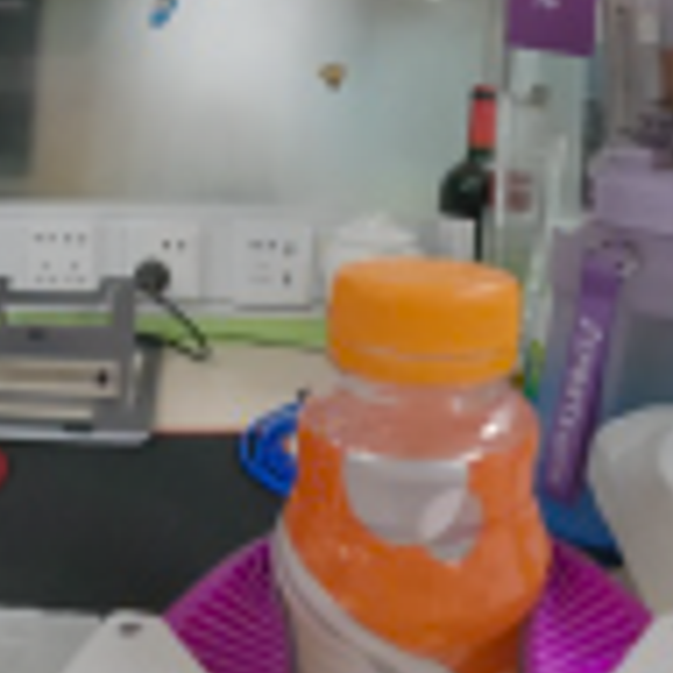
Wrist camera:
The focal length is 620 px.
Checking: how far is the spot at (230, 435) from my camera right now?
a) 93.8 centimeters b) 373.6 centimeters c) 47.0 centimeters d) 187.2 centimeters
c)
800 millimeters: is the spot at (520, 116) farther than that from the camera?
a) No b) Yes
a)
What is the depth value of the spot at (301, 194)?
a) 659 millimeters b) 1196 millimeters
a)
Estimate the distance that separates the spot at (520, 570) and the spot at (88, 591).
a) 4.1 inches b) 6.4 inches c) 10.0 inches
c)
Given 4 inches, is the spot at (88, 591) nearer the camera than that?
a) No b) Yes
a)
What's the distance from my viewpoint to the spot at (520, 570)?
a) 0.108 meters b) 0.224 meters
a)
